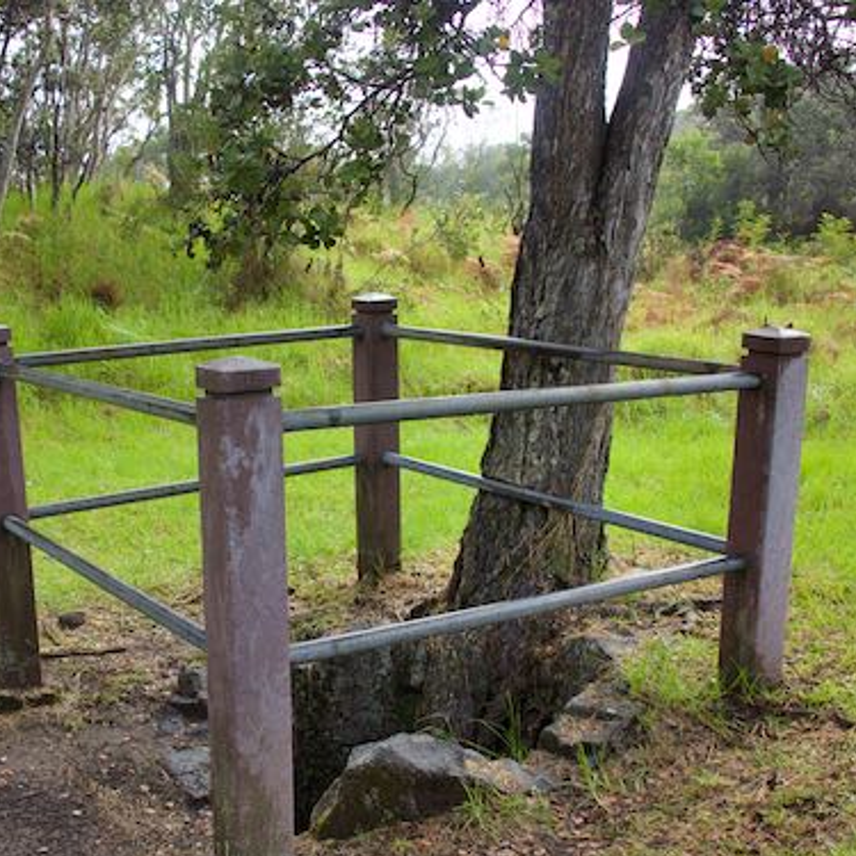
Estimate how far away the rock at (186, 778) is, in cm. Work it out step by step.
Opposite edges: (200, 745), (200, 805)
True span ≈ 17.8 cm
Span in the image = 805 - 745 = 60 px
Focal length ≈ 1200 px
Depth = focal length * true span / span in the image = 1200 * 17.8 / 60 = 356.0 cm
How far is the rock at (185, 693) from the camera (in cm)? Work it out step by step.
Opposite edges: (188, 666), (188, 719)
True span ≈ 17.8 cm
Span in the image = 719 - 666 = 53 px
Depth = focal length * true span / span in the image = 1200 * 17.8 / 53 = 403.0 cm
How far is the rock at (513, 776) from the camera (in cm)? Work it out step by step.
Opposite edges: (463, 765), (551, 787)
True span ≈ 22.3 cm
Span in the image = sqrt((551 - 463)^2 + (787 - 765)^2) = 91 px
Depth = focal length * true span / span in the image = 1200 * 22.3 / 91 = 294.1 cm
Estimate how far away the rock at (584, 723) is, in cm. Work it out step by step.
Opposite edges: (540, 731), (640, 730)
True span ≈ 26.8 cm
Span in the image = sqrt((640 - 540)^2 + (731 - 730)^2) = 100 px
Depth = focal length * true span / span in the image = 1200 * 26.8 / 100 = 321.6 cm
